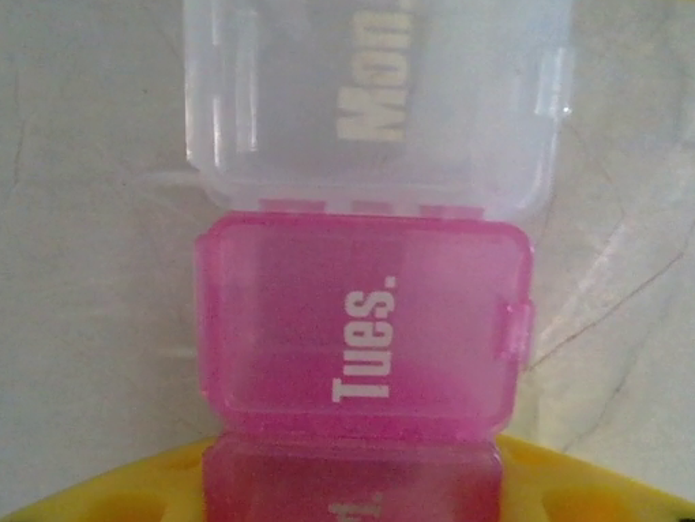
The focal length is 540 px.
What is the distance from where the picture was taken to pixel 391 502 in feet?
0.225

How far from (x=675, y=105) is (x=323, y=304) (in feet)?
0.202

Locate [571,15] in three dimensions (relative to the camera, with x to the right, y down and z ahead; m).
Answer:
(0.032, -0.035, 0.075)

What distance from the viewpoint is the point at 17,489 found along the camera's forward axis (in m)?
0.096

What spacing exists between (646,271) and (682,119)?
2.4 cm

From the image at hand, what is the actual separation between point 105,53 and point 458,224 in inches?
2.20

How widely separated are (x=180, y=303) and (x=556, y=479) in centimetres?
6.1

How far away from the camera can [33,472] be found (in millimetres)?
95

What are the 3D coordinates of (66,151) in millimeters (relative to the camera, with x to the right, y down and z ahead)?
(-42, -16, 80)

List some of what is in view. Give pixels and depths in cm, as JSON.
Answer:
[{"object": "pill box", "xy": [361, 342], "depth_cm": 6.4}]

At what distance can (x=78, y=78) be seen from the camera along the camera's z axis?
77 mm

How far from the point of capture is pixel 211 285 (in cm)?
6.3

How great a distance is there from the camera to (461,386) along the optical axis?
2.56 inches

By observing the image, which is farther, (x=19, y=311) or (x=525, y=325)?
(x=19, y=311)

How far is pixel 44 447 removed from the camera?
3.69 inches

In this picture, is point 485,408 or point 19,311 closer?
point 485,408

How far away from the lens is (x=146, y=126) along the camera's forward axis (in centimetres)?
7.9
